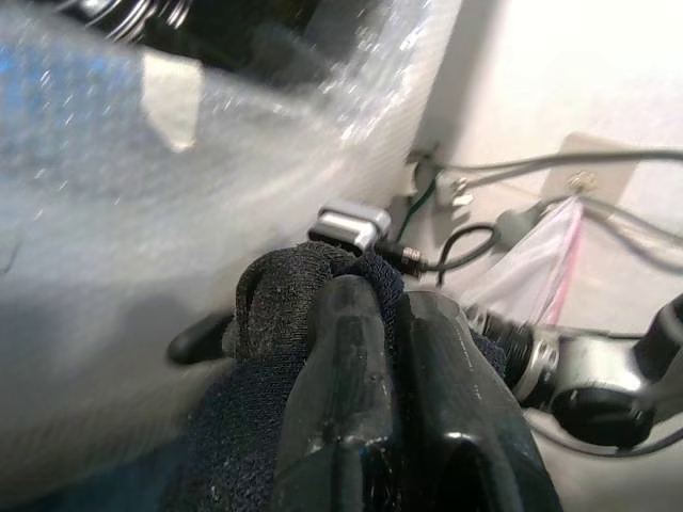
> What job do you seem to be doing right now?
I seem to be gripping and handling a piece of dark fabric.
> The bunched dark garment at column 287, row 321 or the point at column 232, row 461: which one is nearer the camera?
The point at column 232, row 461
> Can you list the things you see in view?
Dark gripper fingers, dark fabric, bubble wrap, cables, a metallic connector, a jointed black and silver device, white and pink material
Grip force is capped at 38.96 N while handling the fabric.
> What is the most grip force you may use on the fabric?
I may use at most 38.96 N of grip force.
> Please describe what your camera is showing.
Dark gripper fingers hold a bunched dark cloth beside a bubble-wrapped object, with cables and a black and silver jointed device on the right.
